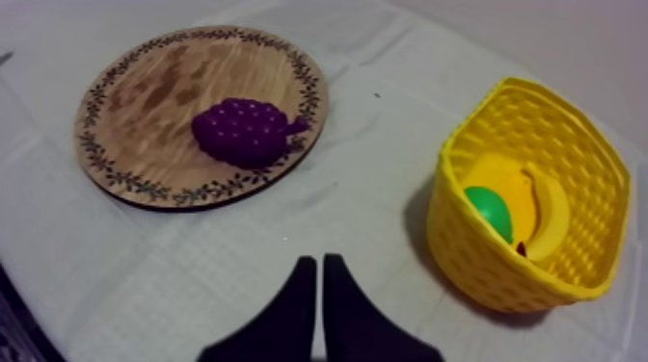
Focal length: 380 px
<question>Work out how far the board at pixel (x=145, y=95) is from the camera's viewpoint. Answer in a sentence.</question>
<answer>The board at pixel (x=145, y=95) is at a depth of 39.7 cm.</answer>
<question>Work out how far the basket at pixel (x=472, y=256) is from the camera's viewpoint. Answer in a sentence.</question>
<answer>The basket at pixel (x=472, y=256) is at a depth of 25.9 cm.</answer>
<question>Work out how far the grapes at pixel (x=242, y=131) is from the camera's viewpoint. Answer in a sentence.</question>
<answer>The grapes at pixel (x=242, y=131) is at a depth of 31.9 cm.</answer>
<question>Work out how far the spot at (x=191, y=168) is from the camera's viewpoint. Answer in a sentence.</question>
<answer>The spot at (x=191, y=168) is at a depth of 34.1 cm.</answer>
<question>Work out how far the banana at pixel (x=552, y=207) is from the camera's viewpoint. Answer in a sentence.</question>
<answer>The banana at pixel (x=552, y=207) is at a depth of 34.7 cm.</answer>
